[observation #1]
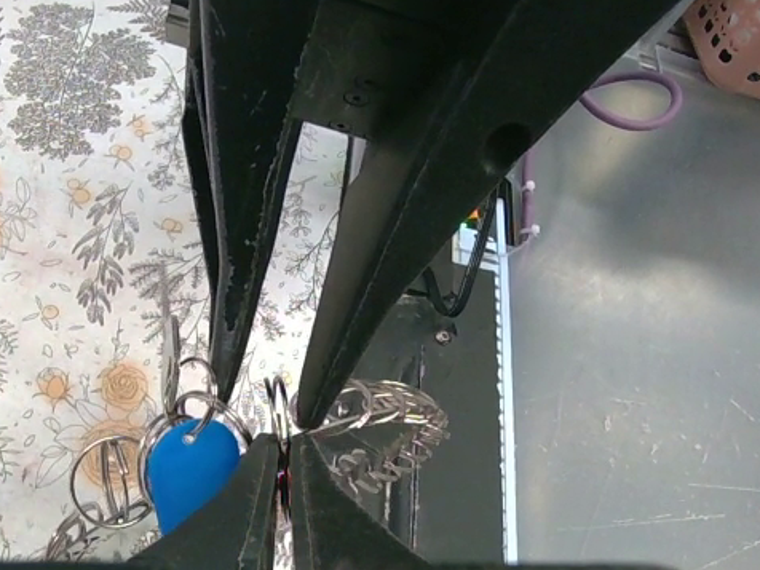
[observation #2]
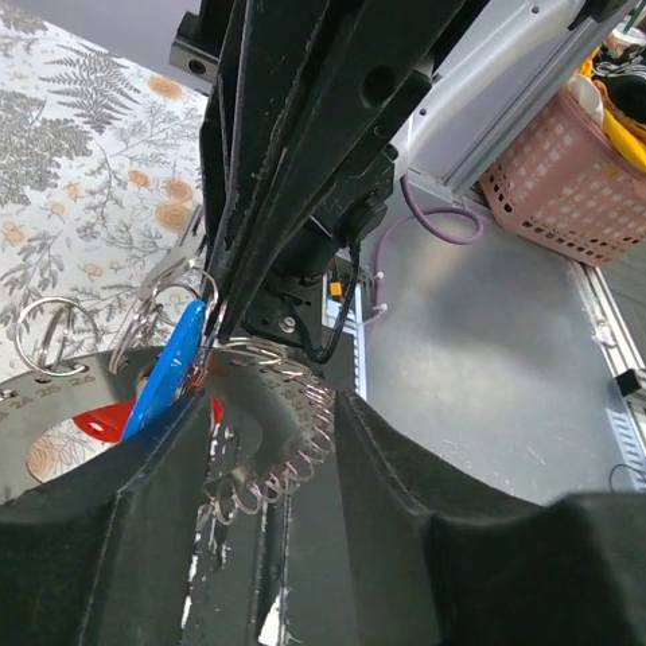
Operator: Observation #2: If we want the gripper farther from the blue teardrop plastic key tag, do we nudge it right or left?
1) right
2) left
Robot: 1
